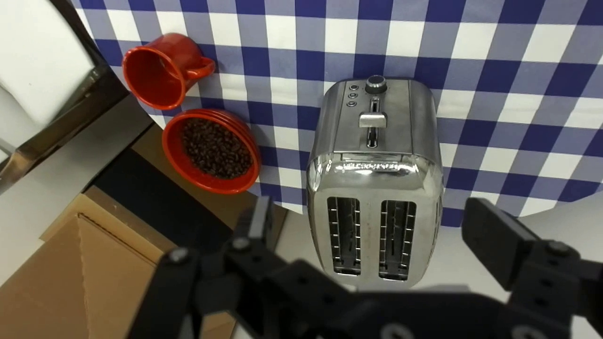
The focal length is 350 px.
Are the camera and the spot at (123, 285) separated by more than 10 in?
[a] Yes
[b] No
[a] Yes
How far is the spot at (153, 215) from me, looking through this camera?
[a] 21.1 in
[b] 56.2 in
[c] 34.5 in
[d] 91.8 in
[c] 34.5 in
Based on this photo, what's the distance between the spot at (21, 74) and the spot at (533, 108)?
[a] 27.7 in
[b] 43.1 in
[b] 43.1 in
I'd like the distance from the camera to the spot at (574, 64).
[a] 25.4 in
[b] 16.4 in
[b] 16.4 in
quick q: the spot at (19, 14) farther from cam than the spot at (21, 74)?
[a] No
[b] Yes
[a] No
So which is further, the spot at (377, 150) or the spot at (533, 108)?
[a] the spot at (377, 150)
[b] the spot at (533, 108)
[b] the spot at (533, 108)
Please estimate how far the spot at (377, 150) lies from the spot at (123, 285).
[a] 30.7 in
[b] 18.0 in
[a] 30.7 in
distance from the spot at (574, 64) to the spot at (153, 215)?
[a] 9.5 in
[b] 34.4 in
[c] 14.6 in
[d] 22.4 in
[b] 34.4 in
